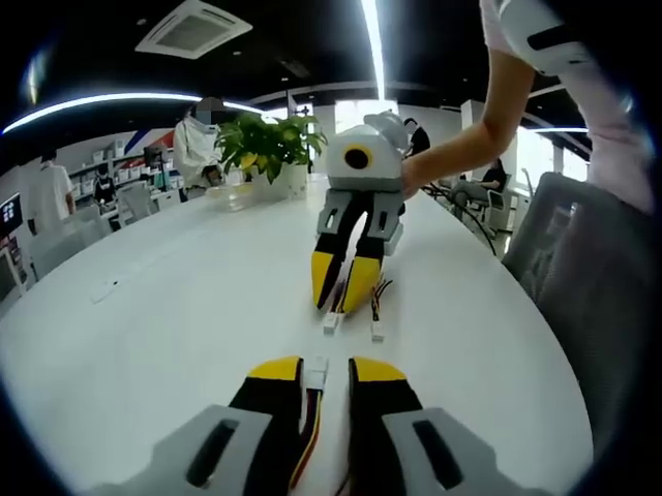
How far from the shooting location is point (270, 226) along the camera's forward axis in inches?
17.61

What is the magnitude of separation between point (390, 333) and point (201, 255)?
1.042ft

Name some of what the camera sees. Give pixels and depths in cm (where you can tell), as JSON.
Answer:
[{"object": "cable", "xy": [311, 422]}, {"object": "potted plant", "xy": [271, 145], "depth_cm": 58.3}, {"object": "white worktop", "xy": [186, 300], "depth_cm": 21.2}]

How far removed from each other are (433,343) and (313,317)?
0.354 feet

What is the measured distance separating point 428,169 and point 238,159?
1.996ft

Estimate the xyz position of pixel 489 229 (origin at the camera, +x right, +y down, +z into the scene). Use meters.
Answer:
(2.498, -0.413, 2.699)

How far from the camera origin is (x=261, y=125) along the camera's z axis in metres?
0.555

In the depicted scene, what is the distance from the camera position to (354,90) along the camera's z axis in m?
4.034

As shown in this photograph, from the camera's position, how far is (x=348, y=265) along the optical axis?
0.282 m

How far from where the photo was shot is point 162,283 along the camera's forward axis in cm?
24.3

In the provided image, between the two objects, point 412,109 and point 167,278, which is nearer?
point 167,278

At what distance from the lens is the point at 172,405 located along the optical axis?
0.095 metres

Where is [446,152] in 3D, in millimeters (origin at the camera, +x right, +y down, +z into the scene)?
(182, -162, 275)

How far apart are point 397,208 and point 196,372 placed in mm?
233

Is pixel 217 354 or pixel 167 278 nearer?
pixel 217 354

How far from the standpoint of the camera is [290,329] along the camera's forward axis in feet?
0.586

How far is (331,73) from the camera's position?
335.9cm

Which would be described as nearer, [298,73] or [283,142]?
[283,142]
